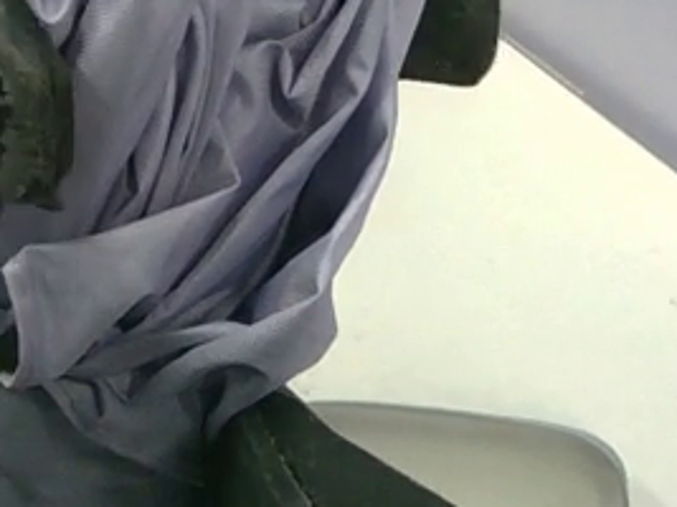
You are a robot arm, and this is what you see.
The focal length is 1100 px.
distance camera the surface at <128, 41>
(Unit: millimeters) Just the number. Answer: 94
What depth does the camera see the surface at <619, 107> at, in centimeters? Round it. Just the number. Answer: 80
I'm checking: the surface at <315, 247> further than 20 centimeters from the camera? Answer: No.
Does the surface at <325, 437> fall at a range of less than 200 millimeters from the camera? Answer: Yes.
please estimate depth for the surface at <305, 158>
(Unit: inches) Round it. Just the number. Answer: 4
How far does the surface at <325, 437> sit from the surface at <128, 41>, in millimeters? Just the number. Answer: 43
